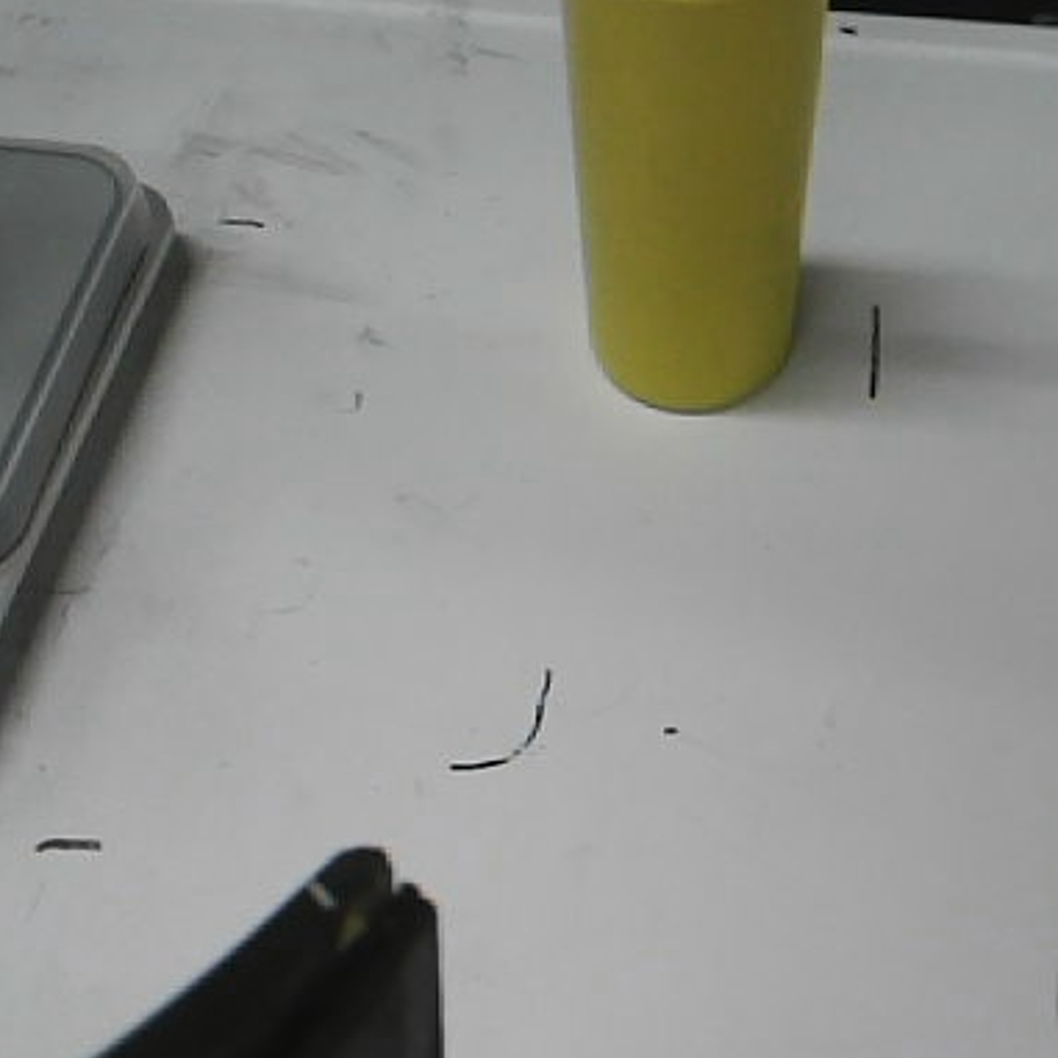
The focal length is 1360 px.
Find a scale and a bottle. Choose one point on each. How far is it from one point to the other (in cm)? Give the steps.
Scale: at (6, 267), depth ~ 38.3 cm
Bottle: at (690, 23), depth ~ 28.6 cm
Offset across the image ~ 19.4 cm
Depth offset = 38.3 - 28.6 = 9.7 cm
Total distance = sqrt(offset across the image**2 + depth offset**2) = sqrt(19.4**2 + 9.7**2) = 21.7 cm
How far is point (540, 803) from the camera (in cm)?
34.3
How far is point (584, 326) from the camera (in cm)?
42.8
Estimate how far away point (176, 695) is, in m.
0.356
